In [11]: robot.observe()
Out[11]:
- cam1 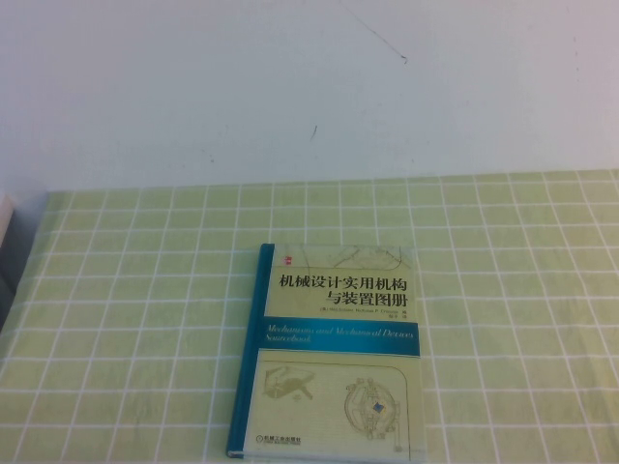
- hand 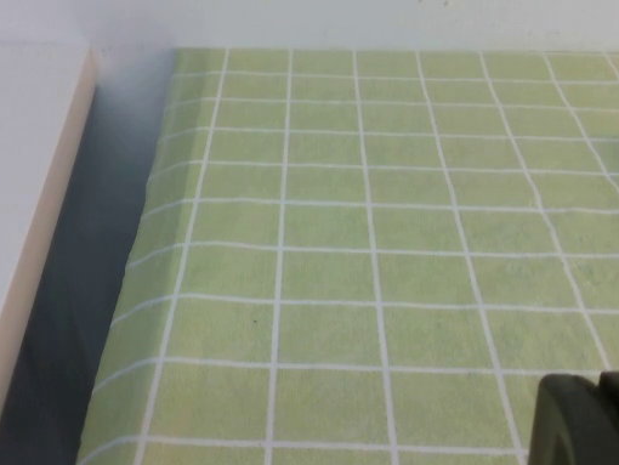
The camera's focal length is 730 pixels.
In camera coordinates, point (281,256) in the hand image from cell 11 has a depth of 38.9 centimetres.
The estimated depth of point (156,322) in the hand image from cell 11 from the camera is 35.1 centimetres.
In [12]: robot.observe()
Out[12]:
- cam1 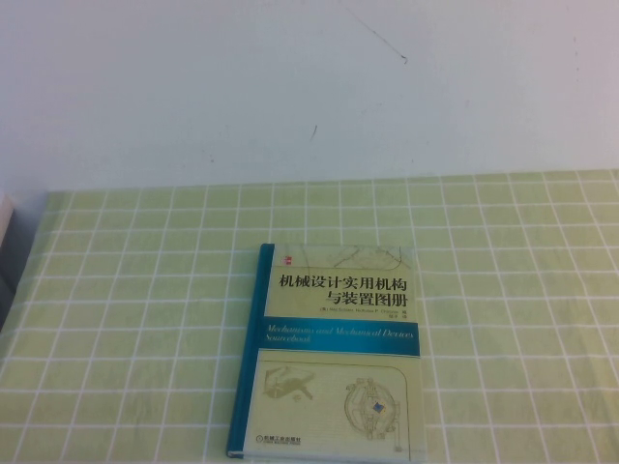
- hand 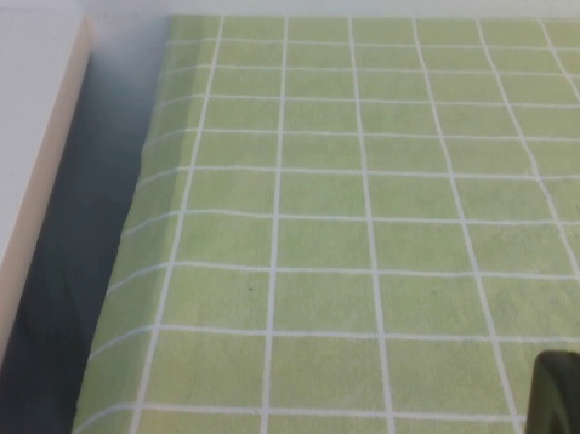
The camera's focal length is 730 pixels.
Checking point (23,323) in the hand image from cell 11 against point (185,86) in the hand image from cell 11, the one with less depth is point (23,323) in the hand image from cell 11.
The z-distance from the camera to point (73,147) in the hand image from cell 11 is 50.3 centimetres.
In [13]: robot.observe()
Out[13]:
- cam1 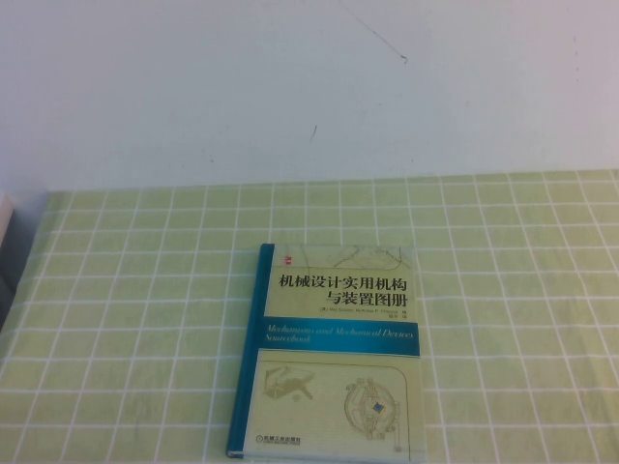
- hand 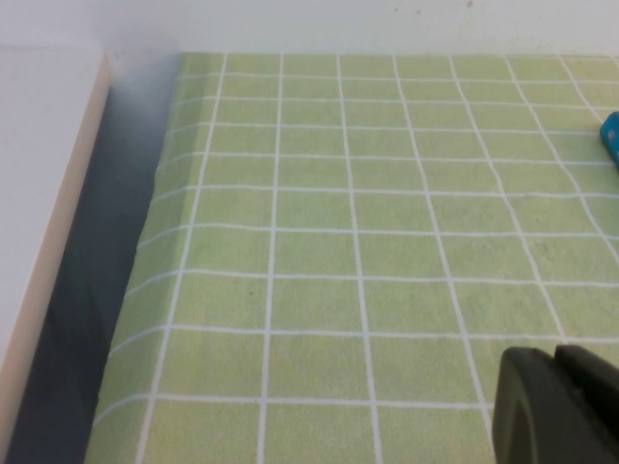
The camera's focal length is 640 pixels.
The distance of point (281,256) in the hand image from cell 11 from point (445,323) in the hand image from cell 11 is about 9.3 centimetres.
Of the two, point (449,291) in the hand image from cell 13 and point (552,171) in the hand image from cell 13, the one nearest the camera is point (449,291) in the hand image from cell 13.
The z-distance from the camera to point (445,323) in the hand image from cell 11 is 36.0 centimetres.
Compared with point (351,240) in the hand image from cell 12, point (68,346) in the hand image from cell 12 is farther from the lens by 46.2 centimetres.
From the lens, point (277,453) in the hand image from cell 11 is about 29.2 centimetres away.
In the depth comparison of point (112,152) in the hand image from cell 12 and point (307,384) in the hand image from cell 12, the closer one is point (307,384) in the hand image from cell 12.
